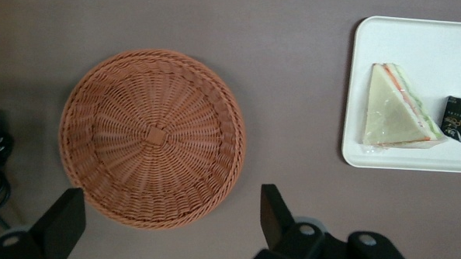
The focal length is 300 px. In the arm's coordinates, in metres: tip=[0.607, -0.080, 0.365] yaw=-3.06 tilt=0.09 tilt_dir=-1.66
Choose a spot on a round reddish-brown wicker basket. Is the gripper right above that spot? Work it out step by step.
Round reddish-brown wicker basket: at (153, 132)
Where the gripper would land: (203, 104)
Gap right in the picture ≈ -0.086 m
Gap up in the picture ≈ -0.047 m
Picture right, in the arm's axes = (cos(yaw), sin(yaw)) = (cos(-3.06), sin(-3.06)) = (-0.997, -0.082)
Picture up, in the arm's axes = (-sin(yaw), cos(yaw)) = (0.082, -0.997)
Move = gap right · picture right + gap up · picture up = -0.086 · (-0.997, -0.082) + (-0.047) · (0.082, -0.997) = (0.082, 0.054) m
Goal = tip + move = (0.607, -0.080) + (0.082, 0.054) = (0.689, -0.026) m
Distance to move = √(0.082² + 0.054²) = 0.098 m
Lined up (within 0.02 m)? 0.098 ≥ 0.02, so no
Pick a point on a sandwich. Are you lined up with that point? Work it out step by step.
Sandwich: at (400, 122)
Where the gripper would land: (203, 104)
Gap right in the picture ≈ 0.312 m
Gap up in the picture ≈ -0.029 m
Picture right, in the arm's axes = (cos(yaw), sin(yaw)) = (cos(-3.06), sin(-3.06)) = (-0.997, -0.082)
Picture up, in the arm's axes = (-sin(yaw), cos(yaw)) = (0.082, -0.997)
Move = gap right · picture right + gap up · picture up = 0.312 · (-0.997, -0.082) + (-0.029) · (0.082, -0.997) = (-0.313, 0.003) m
Goal = tip + move = (0.607, -0.080) + (-0.313, 0.003) = (0.294, -0.077) m
Distance to move = √((-0.313)² + 0.003²) = 0.313 m
Lined up (within 0.02 m)? 0.313 ≥ 0.02, so no
